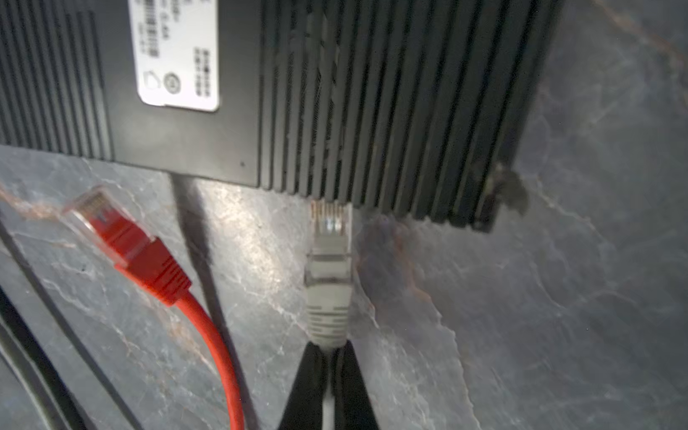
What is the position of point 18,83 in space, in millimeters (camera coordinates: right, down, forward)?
(-77, -29, 60)

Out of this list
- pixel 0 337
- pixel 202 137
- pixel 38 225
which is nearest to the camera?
pixel 202 137

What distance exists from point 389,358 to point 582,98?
97mm

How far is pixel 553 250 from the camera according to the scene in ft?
0.290

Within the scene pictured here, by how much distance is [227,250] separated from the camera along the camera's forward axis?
0.103 m

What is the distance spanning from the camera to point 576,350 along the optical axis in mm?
100

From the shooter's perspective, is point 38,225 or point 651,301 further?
point 38,225

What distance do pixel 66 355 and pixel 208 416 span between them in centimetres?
8.0

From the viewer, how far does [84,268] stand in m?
0.117

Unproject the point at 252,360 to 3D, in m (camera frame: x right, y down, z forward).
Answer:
(-0.039, 0.058, 0.122)

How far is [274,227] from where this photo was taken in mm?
97

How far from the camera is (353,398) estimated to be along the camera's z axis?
0.235ft

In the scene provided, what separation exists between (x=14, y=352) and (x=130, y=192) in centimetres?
11.7

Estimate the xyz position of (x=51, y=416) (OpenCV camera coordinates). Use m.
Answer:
(-0.153, 0.098, 0.145)

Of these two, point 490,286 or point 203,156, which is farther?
point 490,286

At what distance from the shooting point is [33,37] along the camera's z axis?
55 mm

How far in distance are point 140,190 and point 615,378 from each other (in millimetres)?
173

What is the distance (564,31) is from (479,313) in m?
0.078

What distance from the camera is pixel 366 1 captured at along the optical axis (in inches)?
1.90

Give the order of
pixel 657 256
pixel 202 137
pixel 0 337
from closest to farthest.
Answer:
pixel 202 137 < pixel 657 256 < pixel 0 337

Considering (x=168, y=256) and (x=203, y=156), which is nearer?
(x=203, y=156)

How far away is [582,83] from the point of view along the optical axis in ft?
0.236

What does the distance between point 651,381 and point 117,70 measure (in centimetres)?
17.2
